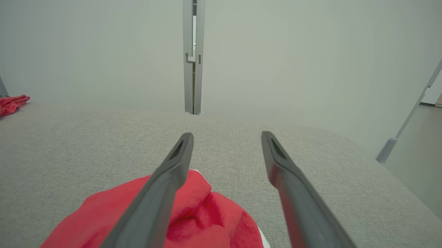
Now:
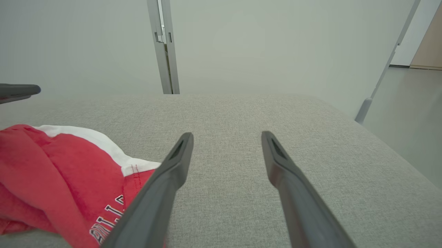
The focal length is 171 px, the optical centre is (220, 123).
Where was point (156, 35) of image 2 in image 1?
[186, 56]
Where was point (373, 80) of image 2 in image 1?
[399, 120]
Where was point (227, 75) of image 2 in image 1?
[248, 99]
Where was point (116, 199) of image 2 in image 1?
hidden
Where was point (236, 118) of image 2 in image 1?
[260, 150]
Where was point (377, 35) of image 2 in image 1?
[407, 76]
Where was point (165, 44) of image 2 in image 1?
[193, 63]
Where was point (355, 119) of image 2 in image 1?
[377, 158]
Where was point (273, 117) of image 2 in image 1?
[298, 155]
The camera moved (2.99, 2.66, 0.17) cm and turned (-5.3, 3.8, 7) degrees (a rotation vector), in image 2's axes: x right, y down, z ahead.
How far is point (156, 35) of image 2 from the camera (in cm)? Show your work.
Match in image 1: (186, 56)
Lens distortion: small
Without the rotation = (186, 56) rotated by (5.3, -3.8, -7) degrees = (163, 41)
Parallax in x = 163 - 156 = 7 px, too small to triangulate
Depth by eye ~ 66.9 cm
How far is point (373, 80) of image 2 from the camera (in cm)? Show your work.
Match in image 1: (399, 120)
Lens distortion: too large to triangulate
Depth by eye ~ 80.8 cm
